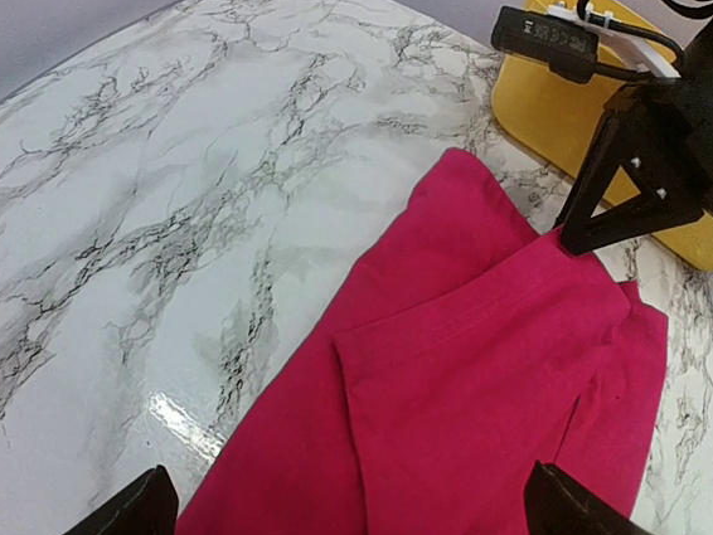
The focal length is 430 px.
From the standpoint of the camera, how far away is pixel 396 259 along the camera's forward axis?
0.229 m

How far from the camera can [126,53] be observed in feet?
0.982

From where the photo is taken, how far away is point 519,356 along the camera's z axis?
211mm

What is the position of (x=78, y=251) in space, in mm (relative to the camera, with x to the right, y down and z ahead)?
(-157, -10, 206)

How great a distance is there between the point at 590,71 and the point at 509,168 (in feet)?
0.479

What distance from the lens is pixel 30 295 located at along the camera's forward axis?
186 millimetres

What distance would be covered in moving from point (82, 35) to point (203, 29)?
12.1cm

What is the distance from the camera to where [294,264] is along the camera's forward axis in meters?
0.231

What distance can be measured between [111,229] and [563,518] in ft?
0.812

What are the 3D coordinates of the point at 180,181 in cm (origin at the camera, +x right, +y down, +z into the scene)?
(-10.8, -5.3, 24.3)

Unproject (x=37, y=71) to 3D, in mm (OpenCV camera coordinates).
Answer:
(-282, -177, 275)

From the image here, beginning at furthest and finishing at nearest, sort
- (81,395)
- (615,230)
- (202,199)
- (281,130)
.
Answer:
(281,130), (202,199), (615,230), (81,395)

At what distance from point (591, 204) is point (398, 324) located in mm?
122

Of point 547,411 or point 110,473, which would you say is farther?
point 547,411

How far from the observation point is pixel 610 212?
207 millimetres

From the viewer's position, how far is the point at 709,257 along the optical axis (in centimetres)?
28.8

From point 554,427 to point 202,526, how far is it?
0.600 ft

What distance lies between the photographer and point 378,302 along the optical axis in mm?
215

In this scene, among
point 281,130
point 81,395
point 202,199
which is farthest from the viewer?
point 281,130

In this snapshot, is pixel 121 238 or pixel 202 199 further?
pixel 202 199

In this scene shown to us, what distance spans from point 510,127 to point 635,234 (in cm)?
16.4

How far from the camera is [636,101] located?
0.545 feet

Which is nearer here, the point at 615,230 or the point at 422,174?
the point at 615,230
